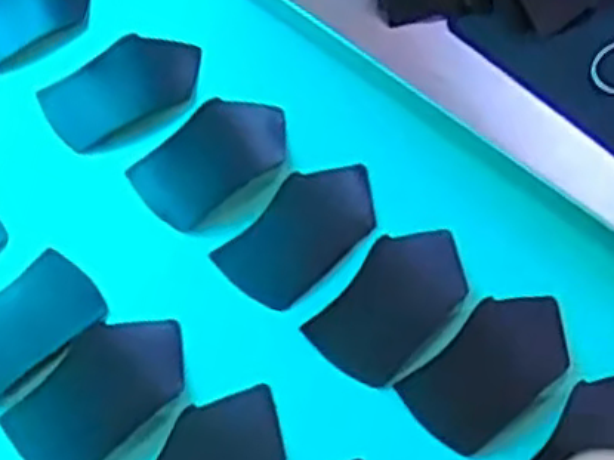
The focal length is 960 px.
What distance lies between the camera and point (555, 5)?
0.762 metres

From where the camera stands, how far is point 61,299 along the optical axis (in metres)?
0.678

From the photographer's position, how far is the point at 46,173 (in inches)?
29.08

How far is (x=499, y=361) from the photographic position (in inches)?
24.95

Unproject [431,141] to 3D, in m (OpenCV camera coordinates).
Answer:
(0.097, -0.068, 0.742)

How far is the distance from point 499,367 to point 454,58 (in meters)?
0.255

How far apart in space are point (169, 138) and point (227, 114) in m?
0.049

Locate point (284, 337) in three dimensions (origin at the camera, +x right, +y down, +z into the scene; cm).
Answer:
(-1.4, 7.4, 65.6)

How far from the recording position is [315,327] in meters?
0.650

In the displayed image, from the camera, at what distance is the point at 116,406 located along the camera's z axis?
2.059ft

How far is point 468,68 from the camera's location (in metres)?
0.749

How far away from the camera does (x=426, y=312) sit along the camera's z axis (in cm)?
66.5

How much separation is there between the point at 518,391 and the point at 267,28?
38.8cm

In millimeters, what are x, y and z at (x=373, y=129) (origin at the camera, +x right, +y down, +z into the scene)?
(55, -81, 781)

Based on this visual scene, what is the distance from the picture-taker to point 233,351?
0.650m

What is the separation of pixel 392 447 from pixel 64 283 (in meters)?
0.258

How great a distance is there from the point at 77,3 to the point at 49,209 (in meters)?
0.218
